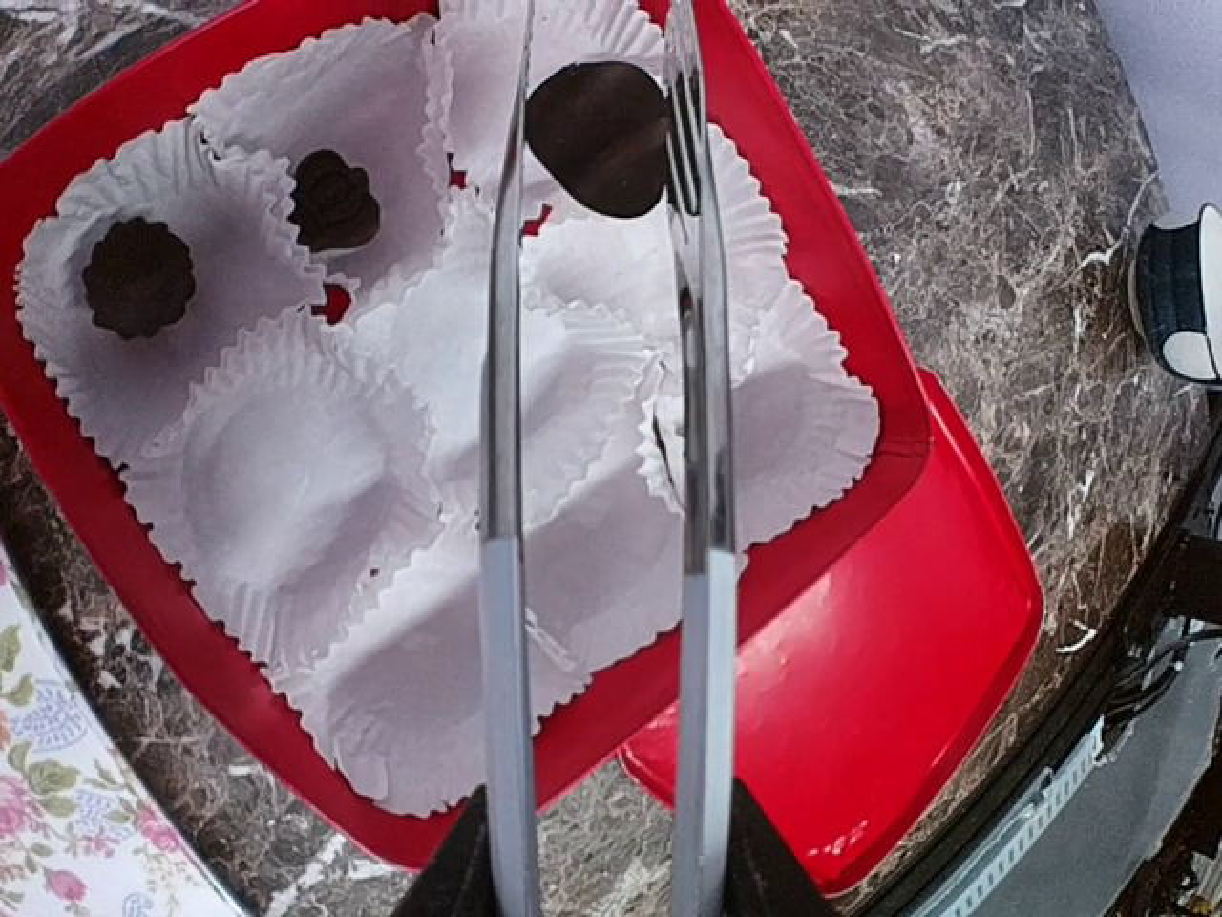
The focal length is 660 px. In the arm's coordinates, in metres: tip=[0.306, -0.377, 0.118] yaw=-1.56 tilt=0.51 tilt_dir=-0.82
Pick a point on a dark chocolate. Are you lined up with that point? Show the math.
Dark chocolate: at (596, 115)
Where the gripper would land: (488, 642)
Error right in the picture ≈ 0.011 m
Error up in the picture ≈ 0.118 m
Picture right, in the arm's axes = (cos(yaw), sin(yaw)) = (cos(-1.56), sin(-1.56)) = (0.011, -1.000)
Picture up, in the arm's axes = (-sin(yaw), cos(yaw)) = (1.000, 0.011)
Move = error right × picture right + error up × picture up = 0.011 × (0.011, -1.000) + 0.118 × (1.000, 0.011) = (0.118, -0.010) m
New position = tip + move = (0.306, -0.377) + (0.118, -0.010) = (0.424, -0.387) m
Distance to move = √(0.118² + (-0.010)²) = 0.118 m
Lined up (within 0.02 m)? 0.118 ≥ 0.02, so no
